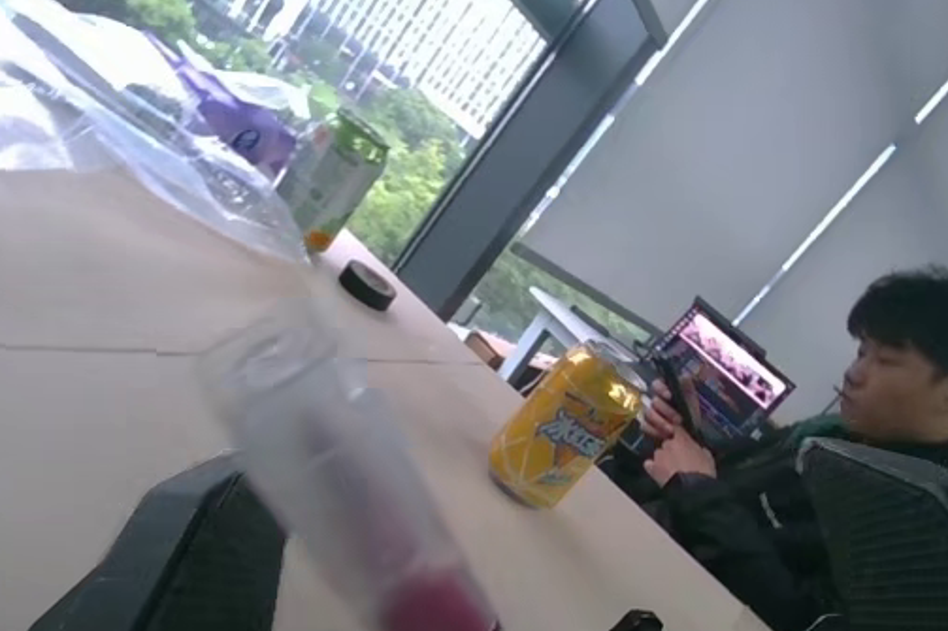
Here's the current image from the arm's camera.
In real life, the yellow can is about 0.11m long.
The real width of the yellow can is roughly 0.06m.
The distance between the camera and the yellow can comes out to 0.47m.
